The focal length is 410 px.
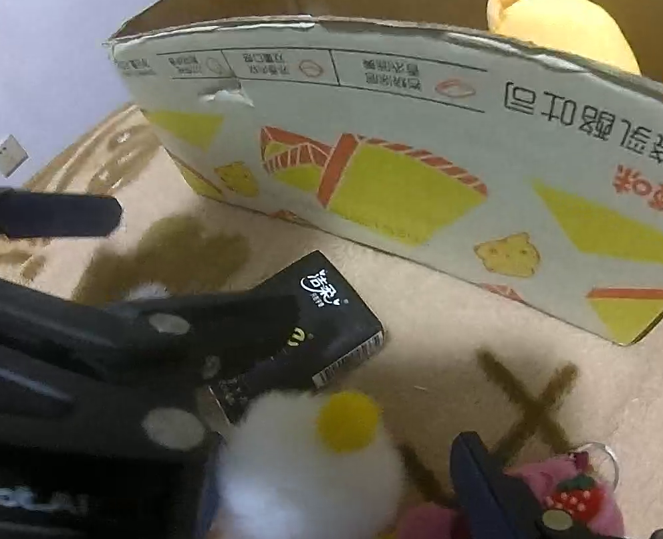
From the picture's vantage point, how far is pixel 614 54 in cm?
13.6

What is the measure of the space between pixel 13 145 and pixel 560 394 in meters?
1.216

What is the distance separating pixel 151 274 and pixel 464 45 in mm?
188

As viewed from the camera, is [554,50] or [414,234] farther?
[414,234]

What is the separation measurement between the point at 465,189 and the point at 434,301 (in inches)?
2.31

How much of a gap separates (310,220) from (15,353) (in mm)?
156

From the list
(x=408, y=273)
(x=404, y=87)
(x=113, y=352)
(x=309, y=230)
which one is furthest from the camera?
(x=309, y=230)

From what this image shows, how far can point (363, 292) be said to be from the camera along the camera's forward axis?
179mm

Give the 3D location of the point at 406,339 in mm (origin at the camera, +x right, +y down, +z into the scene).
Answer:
(30, 28, 162)

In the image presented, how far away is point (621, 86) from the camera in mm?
67

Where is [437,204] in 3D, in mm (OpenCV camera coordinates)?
(36, -23, 139)

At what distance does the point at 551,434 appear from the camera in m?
0.128

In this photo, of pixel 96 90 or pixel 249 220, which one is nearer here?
pixel 249 220

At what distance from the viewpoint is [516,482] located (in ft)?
0.255

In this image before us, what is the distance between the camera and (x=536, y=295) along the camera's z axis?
0.490ft

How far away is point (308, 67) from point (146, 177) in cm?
19.1

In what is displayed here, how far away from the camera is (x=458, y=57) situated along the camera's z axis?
0.284 feet

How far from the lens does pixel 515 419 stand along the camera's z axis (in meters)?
0.135

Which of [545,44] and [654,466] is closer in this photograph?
[654,466]

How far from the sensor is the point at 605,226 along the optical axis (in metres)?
0.103

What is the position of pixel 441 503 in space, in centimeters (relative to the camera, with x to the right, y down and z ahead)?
(3.9, 8.0, 12.3)

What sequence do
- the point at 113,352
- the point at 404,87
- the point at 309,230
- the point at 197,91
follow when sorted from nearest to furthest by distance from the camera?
1. the point at 113,352
2. the point at 404,87
3. the point at 197,91
4. the point at 309,230

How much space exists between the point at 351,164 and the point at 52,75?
109.3cm
